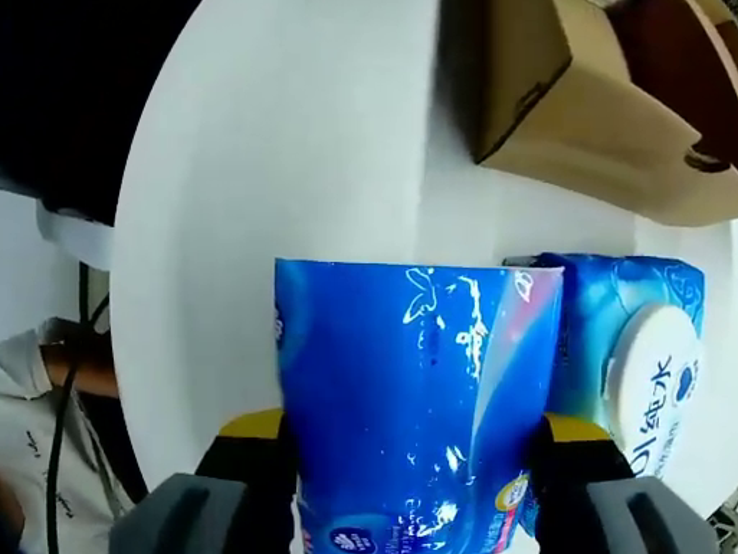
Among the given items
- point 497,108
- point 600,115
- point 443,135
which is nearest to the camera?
point 600,115

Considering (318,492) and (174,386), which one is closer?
(318,492)

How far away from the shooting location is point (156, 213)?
152 millimetres

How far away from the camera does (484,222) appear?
0.144 m

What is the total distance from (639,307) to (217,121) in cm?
23.4

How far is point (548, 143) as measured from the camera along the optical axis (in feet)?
0.323

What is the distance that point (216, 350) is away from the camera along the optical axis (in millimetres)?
150

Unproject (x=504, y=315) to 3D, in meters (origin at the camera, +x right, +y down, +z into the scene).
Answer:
(0.040, 0.012, 0.083)

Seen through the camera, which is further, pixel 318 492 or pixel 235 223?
pixel 235 223

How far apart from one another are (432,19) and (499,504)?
0.880 ft

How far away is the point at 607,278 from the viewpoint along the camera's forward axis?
8.8 cm

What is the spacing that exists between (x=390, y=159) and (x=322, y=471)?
141 mm

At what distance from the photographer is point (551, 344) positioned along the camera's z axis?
0.277 ft

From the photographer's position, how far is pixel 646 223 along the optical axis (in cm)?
13.8

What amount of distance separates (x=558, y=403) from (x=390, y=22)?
23.1cm

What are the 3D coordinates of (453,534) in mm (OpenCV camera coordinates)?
(29, 99, 82)

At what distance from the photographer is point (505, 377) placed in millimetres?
83

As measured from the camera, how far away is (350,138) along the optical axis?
0.147 metres

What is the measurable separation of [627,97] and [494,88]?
8.0cm

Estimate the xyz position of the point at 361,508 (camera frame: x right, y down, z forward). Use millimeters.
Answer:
(-5, 80, 83)

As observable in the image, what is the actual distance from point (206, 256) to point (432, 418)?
5.47 inches

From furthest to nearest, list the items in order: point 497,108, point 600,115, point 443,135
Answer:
point 443,135 → point 497,108 → point 600,115

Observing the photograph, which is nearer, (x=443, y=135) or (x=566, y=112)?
(x=566, y=112)
